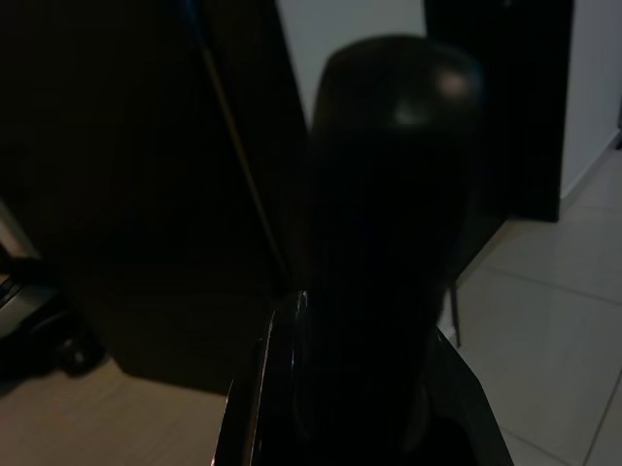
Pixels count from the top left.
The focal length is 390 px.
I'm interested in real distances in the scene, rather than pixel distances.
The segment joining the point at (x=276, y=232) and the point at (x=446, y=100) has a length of 75cm.
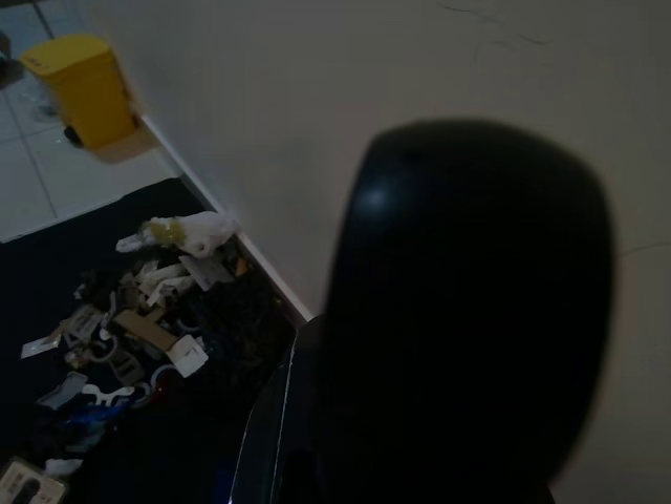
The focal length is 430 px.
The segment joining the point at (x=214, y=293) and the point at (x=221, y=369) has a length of 16cm.
